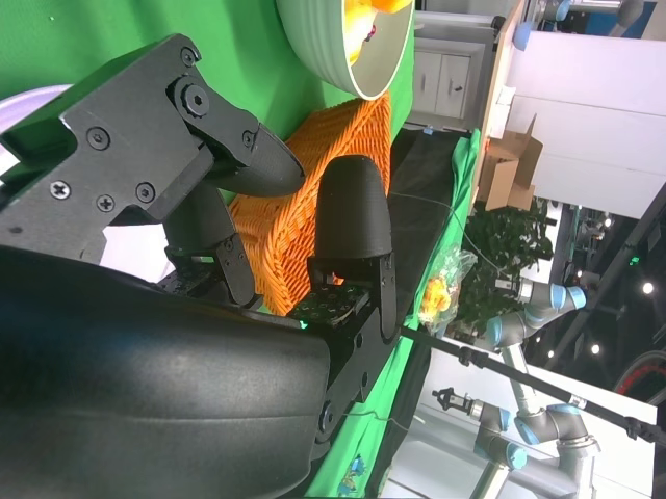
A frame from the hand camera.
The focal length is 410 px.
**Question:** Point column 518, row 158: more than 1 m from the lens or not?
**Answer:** yes

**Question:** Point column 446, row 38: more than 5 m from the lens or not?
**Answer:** no

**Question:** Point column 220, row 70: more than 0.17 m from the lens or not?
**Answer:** yes

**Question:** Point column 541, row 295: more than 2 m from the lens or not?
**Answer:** no

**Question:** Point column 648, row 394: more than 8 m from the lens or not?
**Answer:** no

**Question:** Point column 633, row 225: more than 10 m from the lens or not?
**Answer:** no

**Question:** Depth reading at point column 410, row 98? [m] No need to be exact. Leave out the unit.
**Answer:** 0.9

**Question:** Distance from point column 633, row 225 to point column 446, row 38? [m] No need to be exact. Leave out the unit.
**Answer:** 3.2

